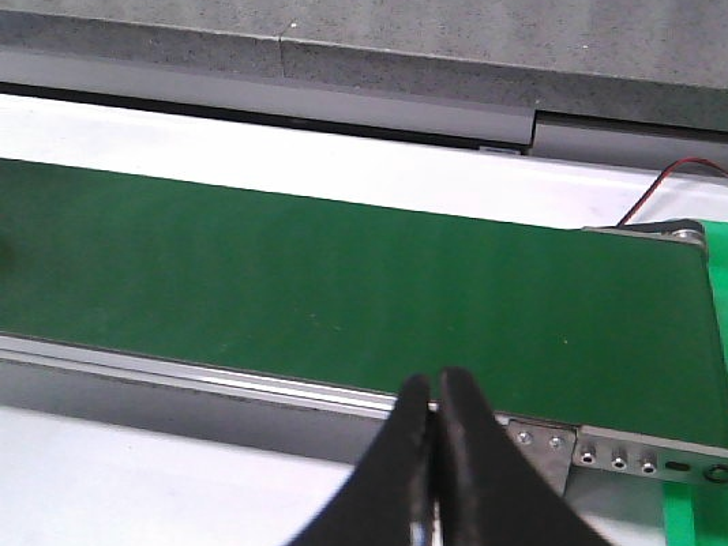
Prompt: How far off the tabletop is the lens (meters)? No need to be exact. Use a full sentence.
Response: The camera is 0.35 metres above the tabletop.

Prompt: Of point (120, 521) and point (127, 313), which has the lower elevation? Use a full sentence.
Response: The one that's lower is point (120, 521).

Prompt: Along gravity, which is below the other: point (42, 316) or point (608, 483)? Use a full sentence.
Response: The one that's lower is point (608, 483).

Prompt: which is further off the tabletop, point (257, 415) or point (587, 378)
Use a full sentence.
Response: Of point (257, 415) and point (587, 378), point (587, 378) is higher.

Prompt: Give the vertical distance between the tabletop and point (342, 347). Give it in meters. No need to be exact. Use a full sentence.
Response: Relative to the tabletop, the height of point (342, 347) is 0.07 metres.

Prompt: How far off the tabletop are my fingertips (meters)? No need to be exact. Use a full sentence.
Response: The fingertips are 0.25 metres off the tabletop.

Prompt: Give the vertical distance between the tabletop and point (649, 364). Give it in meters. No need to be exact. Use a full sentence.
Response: Relative to the tabletop, the height of point (649, 364) is 0.07 metres.

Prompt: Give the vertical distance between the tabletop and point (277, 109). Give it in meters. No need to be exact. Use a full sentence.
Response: Relative to the tabletop, the height of point (277, 109) is 0.02 metres.

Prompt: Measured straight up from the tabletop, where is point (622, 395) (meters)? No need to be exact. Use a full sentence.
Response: Relative to the tabletop, the height of point (622, 395) is 0.07 metres.

